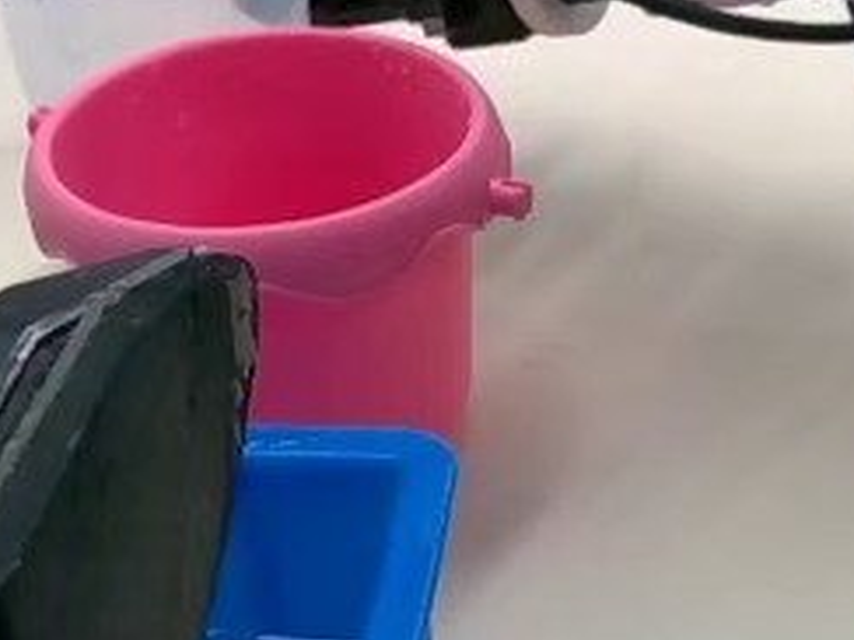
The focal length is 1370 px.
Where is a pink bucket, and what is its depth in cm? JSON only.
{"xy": [327, 155], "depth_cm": 36.6}
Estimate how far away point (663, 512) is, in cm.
36.3
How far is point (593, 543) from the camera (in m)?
0.35
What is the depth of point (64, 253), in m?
0.30
